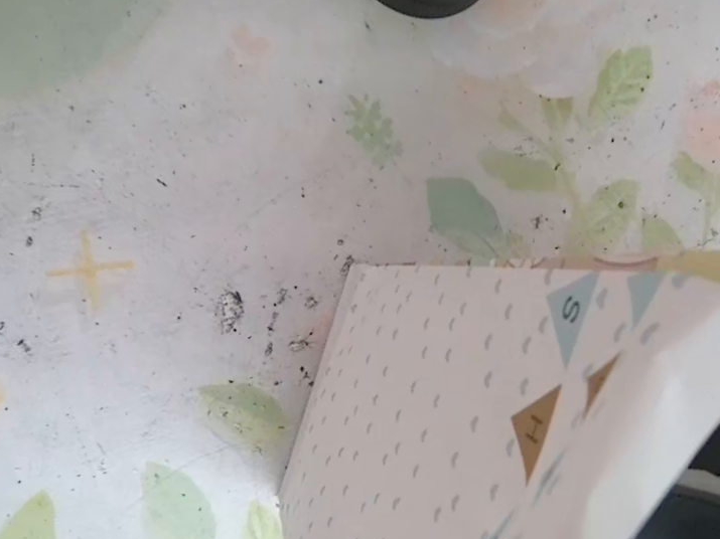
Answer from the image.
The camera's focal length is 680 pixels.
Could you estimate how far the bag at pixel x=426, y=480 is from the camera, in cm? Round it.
The distance between the lens and the bag at pixel x=426, y=480 is 14 centimeters.

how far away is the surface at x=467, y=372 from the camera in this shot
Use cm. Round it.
In this image, the depth of the surface at x=467, y=372 is roughly 15 centimeters.

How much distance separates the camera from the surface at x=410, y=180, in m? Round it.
In camera coordinates, the surface at x=410, y=180 has a depth of 0.34 meters.

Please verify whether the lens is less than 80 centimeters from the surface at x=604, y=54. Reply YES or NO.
YES

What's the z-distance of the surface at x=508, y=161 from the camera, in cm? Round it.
The camera sees the surface at x=508, y=161 at a depth of 35 centimeters.

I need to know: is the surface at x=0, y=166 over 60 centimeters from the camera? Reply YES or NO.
NO

